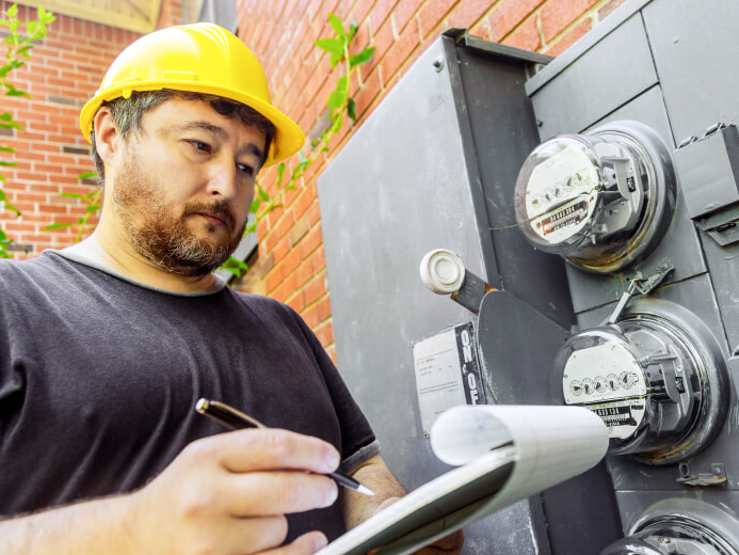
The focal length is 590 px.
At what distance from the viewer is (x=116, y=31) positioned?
5.24 meters

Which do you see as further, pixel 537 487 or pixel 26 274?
pixel 26 274

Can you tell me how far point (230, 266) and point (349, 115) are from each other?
4.71 ft

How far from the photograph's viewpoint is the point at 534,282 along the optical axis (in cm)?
93

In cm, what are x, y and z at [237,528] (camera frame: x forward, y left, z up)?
(51, 11, -22)

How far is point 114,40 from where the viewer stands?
519 cm

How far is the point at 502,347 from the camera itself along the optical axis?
0.83m

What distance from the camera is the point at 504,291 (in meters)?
0.85

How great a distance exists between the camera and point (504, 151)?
991 millimetres

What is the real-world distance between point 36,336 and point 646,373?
875mm

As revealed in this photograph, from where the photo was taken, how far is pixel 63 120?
4.71 meters

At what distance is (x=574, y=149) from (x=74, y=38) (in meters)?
5.32

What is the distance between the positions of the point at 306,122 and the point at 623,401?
1.71m

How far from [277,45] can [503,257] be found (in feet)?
6.34

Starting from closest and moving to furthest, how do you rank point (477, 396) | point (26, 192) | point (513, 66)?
point (477, 396) → point (513, 66) → point (26, 192)

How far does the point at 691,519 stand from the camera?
74 cm

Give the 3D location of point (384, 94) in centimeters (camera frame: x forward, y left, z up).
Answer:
(165, -4, 52)

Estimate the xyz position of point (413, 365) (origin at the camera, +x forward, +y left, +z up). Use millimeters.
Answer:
(1067, -80, -160)

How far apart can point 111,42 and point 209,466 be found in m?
5.57

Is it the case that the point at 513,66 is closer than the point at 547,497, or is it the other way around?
the point at 547,497

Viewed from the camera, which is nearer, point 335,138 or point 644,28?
point 644,28

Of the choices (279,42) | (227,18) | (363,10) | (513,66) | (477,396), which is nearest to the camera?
(477,396)

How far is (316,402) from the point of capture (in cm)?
114
